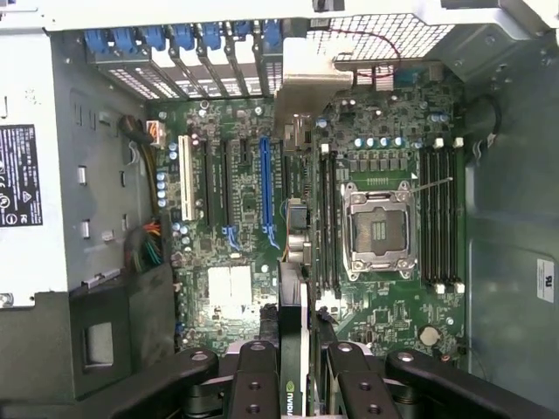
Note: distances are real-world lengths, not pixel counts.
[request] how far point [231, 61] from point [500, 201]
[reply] around 25.7 centimetres
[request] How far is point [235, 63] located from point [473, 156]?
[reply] around 24.8 centimetres
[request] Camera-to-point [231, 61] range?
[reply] around 26.1 centimetres
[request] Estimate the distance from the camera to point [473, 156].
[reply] around 34.0 centimetres
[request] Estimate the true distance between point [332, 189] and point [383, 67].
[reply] around 12.6 centimetres
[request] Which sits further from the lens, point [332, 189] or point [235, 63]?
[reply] point [332, 189]
